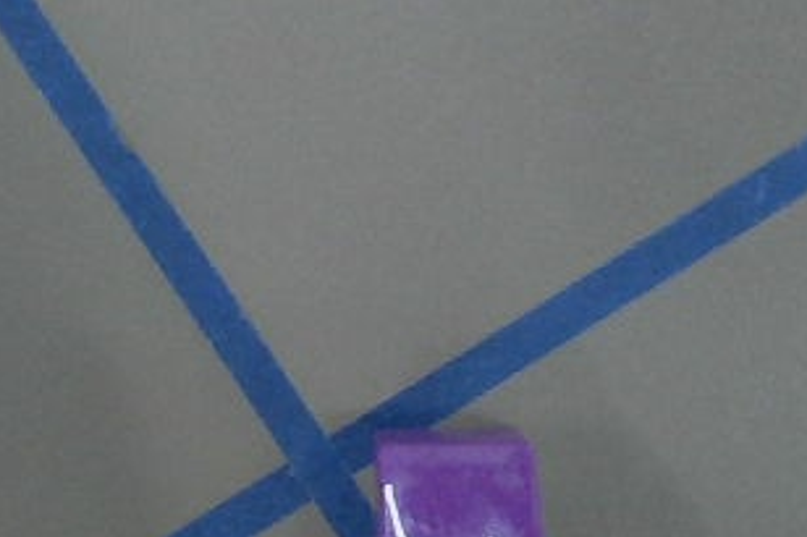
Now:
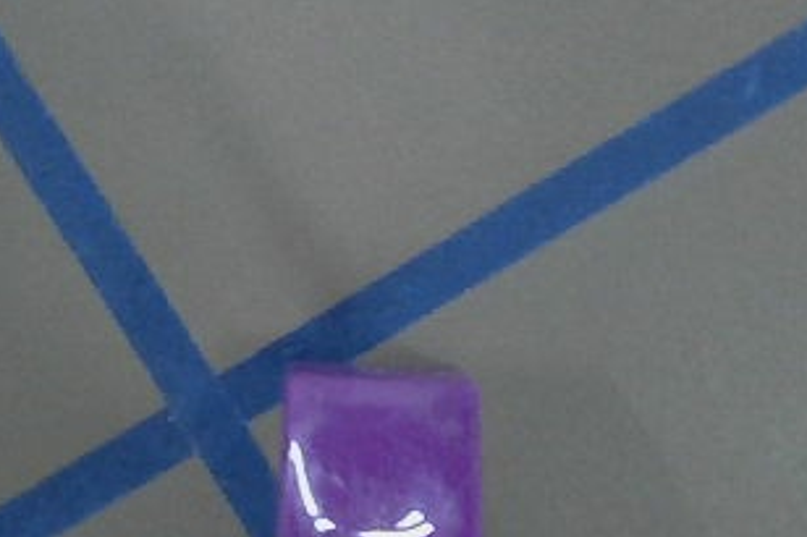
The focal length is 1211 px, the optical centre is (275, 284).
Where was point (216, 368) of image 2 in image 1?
[327, 430]
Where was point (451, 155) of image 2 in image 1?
[516, 254]
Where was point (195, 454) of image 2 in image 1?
[311, 500]
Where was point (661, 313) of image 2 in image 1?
[692, 379]
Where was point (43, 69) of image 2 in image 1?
[181, 192]
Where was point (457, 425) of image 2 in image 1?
[518, 479]
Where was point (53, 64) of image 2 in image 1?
[190, 187]
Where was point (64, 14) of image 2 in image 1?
[197, 147]
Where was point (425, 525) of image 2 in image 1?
out of view
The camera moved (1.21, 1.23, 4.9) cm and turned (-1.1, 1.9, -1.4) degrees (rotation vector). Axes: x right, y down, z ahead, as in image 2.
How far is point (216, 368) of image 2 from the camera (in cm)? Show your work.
In image 1: (327, 430)
Lens distortion: small
With the camera's turn undone = (327, 430) rotated by (1.1, -1.9, 1.4) degrees = (283, 407)
Shift in x = 283 - 216 = 67 px
Pixels from centre = 283 - 275 = 8 px
Depth = (focal length × move right - pixels from centre × move ahead) / shift = (1211 × 1.21 - 8 × 4.9) / 67 = (1465.31 - 39.2) / 67 = 1426.11 / 67 = 21.3 cm
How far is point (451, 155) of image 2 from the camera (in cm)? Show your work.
In image 1: (516, 254)
Lens distortion: small
With the camera's turn undone = (516, 254) rotated by (1.1, -1.9, 1.4) degrees = (476, 236)
Shift in y = 236 - 155 = 81 px
Pixels from centre = 236 - 284 = -48 px
Depth = (focal length × move down - pixels from centre × move ahead) / shift = (1211 × 1.23 - (-48) × 4.9) / 81 = (1489.53 - (-235.2)) / 81 = 1724.73 / 81 = 21.3 cm
